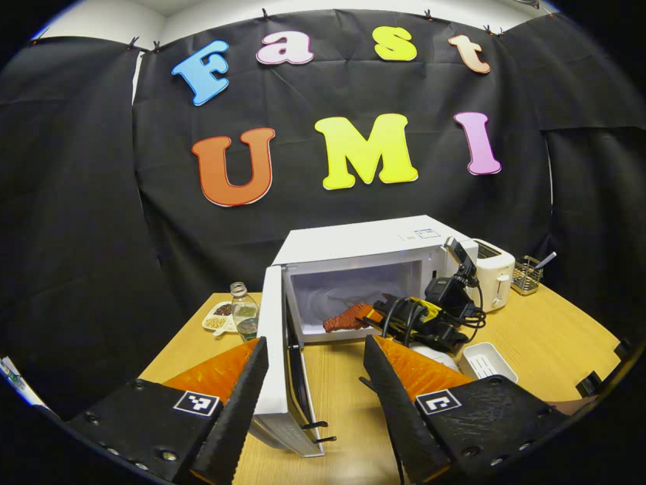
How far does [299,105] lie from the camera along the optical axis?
0.721 meters

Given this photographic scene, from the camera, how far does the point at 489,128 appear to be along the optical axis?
0.713 metres

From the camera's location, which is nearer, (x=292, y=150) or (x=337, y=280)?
(x=337, y=280)

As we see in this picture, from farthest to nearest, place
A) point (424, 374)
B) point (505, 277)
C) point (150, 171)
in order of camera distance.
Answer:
1. point (150, 171)
2. point (505, 277)
3. point (424, 374)

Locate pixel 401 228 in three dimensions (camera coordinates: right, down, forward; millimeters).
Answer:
(184, -37, 554)

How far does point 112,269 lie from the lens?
602 mm

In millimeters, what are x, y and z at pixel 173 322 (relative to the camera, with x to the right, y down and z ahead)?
(-590, 366, 802)

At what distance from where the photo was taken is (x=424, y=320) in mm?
287

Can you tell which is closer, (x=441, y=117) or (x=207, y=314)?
(x=207, y=314)

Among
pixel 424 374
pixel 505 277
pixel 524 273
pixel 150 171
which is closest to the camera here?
pixel 424 374

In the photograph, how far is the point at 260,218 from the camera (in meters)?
0.794

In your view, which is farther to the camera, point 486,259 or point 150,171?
point 150,171

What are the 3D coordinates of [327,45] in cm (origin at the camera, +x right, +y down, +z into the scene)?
(1.9, -83.4, 63.8)

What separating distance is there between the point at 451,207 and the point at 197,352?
942 mm

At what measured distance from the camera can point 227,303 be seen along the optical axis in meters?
0.679

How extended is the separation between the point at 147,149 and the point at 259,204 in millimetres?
520

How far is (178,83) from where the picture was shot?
0.631 m

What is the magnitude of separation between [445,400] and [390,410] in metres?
0.028

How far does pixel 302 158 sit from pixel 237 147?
0.226 meters

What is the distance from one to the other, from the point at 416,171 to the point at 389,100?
0.311 meters

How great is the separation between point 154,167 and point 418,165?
37.58 inches

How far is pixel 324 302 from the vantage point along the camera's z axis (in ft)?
1.984

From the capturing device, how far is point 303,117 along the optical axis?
0.734 meters
